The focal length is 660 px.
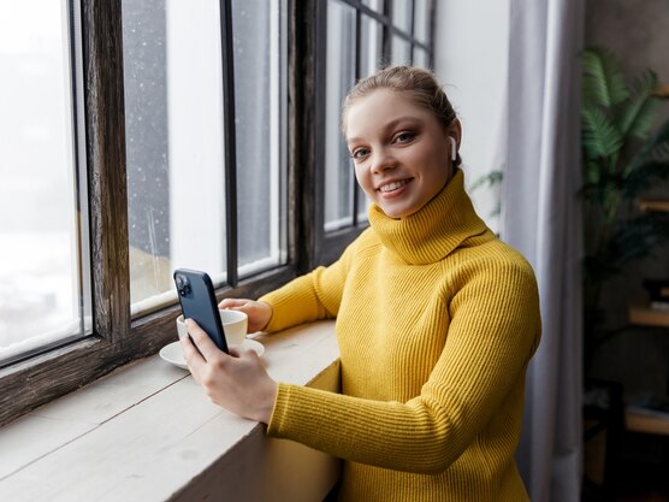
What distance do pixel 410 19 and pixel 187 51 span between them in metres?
1.55

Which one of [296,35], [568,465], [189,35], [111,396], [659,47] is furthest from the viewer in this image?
[659,47]

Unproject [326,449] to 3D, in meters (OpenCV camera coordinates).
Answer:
(-0.01, 0.24, 0.78)

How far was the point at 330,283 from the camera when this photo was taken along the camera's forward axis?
1295 millimetres

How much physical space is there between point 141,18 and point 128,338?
1.70 feet

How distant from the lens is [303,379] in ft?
3.25

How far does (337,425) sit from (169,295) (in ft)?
1.70

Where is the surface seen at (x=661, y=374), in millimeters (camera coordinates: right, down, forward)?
(1362, 517, 2766)

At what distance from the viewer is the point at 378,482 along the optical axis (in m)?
1.01

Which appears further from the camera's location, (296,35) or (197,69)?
(296,35)

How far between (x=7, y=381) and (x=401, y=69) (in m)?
0.70

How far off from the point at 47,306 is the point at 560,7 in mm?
1287

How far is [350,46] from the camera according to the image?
2006mm

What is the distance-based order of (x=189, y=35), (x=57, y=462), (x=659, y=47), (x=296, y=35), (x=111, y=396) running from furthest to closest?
1. (x=659, y=47)
2. (x=296, y=35)
3. (x=189, y=35)
4. (x=111, y=396)
5. (x=57, y=462)

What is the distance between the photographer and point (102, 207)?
3.10 ft

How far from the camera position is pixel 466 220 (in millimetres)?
1013

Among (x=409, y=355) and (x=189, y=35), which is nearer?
(x=409, y=355)

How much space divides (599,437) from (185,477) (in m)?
2.10

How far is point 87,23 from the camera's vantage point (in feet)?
2.98

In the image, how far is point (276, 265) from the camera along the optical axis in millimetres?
1559

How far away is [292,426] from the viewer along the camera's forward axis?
30.5 inches

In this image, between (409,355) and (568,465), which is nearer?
(409,355)

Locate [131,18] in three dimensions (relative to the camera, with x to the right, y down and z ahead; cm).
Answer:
(-32, -37, 104)
